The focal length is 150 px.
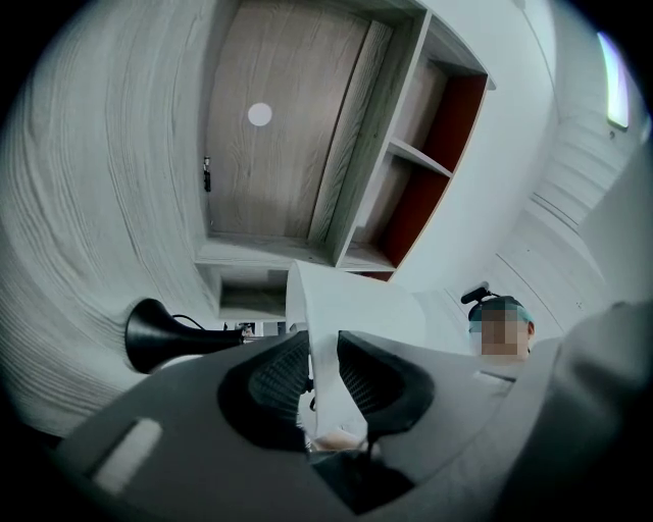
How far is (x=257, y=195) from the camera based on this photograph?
364mm

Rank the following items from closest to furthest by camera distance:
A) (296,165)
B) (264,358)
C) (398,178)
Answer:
1. (264,358)
2. (296,165)
3. (398,178)

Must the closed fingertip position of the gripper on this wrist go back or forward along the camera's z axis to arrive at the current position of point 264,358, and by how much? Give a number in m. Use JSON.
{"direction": "back", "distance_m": 0.042}

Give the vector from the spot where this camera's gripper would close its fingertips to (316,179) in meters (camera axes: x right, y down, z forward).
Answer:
(-0.035, -0.257, 0.265)

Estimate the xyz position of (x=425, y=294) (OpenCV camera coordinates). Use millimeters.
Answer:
(738, 272, 1023)

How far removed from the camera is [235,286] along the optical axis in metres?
0.53

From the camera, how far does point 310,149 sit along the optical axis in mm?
317

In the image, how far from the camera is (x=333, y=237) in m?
0.42

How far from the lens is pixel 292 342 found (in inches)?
3.75

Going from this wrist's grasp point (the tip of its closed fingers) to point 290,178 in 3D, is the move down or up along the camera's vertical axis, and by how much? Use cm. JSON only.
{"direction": "up", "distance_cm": 25.2}

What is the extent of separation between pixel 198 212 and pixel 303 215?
0.897ft

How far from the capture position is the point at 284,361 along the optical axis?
0.258ft

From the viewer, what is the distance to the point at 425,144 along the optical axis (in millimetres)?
373

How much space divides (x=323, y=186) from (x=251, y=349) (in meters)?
0.40

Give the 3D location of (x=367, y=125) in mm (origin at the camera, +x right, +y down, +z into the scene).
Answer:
(93, -304, 283)

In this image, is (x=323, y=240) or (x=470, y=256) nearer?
(x=323, y=240)

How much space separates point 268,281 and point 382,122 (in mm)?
582

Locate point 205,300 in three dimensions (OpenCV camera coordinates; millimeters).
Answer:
(-344, 120, 362)

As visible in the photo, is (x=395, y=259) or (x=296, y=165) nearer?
(x=296, y=165)

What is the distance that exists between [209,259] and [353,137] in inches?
18.10

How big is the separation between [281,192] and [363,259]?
12.41 inches

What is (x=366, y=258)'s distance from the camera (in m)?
0.49

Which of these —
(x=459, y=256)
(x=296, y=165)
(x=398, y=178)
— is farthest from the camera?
(x=459, y=256)

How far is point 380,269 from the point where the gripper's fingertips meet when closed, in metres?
0.40

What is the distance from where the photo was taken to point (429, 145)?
36.3cm

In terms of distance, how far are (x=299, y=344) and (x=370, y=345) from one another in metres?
0.05

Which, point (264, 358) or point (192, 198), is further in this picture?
point (192, 198)
